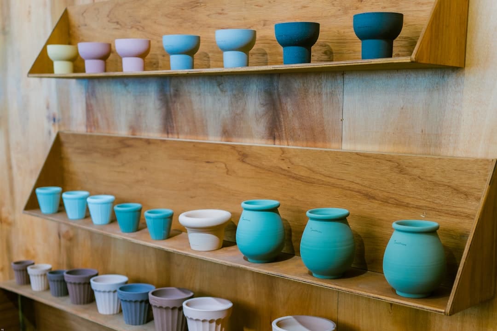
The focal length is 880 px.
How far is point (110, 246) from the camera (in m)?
2.46
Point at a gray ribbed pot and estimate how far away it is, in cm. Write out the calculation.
Position in the image: (135, 302)
Endpoints: (135, 283), (135, 324)
Span in the image = 324 - 283 = 41 px
Actual span: about 10.3 cm
Depth = focal length * actual span / span in the image = 880 * 10.3 / 41 = 221.1 cm
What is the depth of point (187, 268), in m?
2.25
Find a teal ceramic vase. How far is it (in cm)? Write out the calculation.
Position in the image: (414, 258)
Endpoints: (413, 297), (415, 219)
Span in the image = sqrt((415 - 413)^2 + (297 - 219)^2) = 78 px
Actual span: about 14.7 cm
Depth = focal length * actual span / span in the image = 880 * 14.7 / 78 = 165.8 cm
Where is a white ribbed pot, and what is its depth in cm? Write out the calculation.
Position in the image: (205, 228)
Endpoints: (181, 225), (225, 226)
Span in the image = sqrt((225 - 181)^2 + (226 - 225)^2) = 44 px
Actual span: about 10.0 cm
Depth = focal length * actual span / span in the image = 880 * 10.0 / 44 = 200.0 cm
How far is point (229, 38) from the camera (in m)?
1.91
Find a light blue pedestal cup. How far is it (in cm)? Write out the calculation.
Position in the image: (181, 49)
Endpoints: (178, 34), (185, 69)
Span in the image = sqrt((185 - 178)^2 + (69 - 34)^2) = 36 px
Actual span: about 8.1 cm
Depth = focal length * actual span / span in the image = 880 * 8.1 / 36 = 198.0 cm
